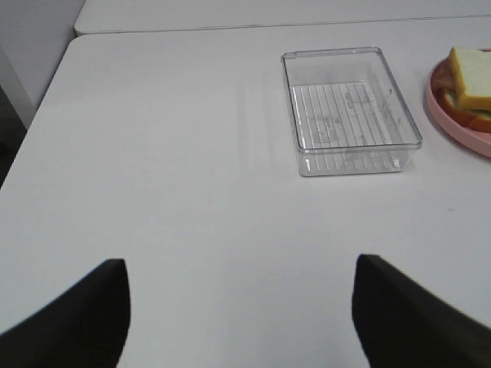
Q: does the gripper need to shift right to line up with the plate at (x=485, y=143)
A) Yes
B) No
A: A) Yes
